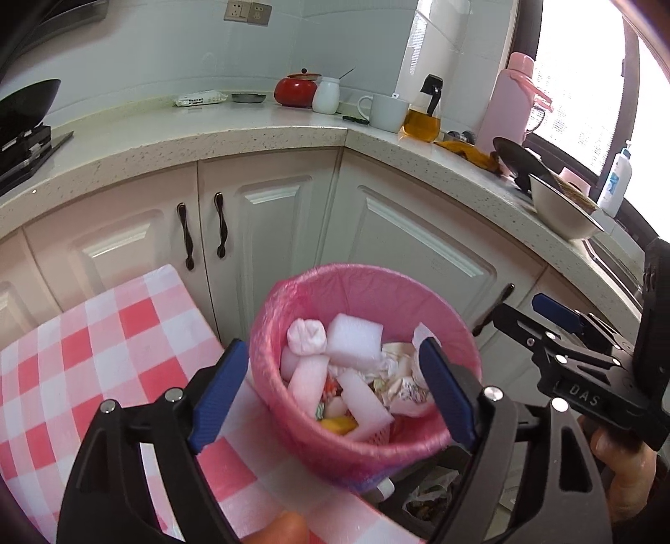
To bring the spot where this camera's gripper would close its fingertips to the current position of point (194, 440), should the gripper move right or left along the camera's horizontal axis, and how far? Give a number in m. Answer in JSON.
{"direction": "left", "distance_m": 0.043}

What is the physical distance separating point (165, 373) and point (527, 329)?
33.8 cm

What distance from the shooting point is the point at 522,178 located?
43.7cm

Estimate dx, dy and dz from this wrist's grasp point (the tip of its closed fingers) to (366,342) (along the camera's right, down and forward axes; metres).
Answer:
(0.041, 0.049, 0.187)

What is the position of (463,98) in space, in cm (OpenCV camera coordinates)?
(46.6, -63.7, 67.8)

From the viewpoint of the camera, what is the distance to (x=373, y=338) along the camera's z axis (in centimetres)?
32.3

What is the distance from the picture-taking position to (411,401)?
10.58 inches

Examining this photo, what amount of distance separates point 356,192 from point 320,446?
1.522ft

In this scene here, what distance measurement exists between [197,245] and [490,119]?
78.7 cm

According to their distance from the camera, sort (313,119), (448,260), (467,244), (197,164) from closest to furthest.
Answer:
(197,164), (467,244), (448,260), (313,119)

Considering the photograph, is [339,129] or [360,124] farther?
[360,124]

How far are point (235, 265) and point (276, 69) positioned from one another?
31.74 inches

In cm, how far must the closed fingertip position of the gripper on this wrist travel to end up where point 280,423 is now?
14.6

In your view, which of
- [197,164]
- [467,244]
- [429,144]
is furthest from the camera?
[429,144]

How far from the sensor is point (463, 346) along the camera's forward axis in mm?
272

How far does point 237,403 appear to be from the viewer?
233mm

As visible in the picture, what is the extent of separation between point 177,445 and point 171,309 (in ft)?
0.99

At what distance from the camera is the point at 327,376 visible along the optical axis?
32.3 cm

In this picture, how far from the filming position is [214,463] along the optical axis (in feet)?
0.58

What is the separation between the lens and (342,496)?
17.9 cm

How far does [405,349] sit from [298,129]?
1.239 feet

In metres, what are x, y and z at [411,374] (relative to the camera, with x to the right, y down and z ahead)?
(0.098, 0.124, 0.299)

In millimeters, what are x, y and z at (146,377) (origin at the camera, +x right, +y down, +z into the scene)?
(-211, 115, 219)

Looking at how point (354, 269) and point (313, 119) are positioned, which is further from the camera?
point (313, 119)

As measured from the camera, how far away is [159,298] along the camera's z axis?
0.997 ft

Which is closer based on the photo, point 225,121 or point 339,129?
point 225,121

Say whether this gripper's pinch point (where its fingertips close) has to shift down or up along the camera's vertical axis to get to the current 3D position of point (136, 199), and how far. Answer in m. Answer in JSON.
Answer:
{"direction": "up", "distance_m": 0.139}
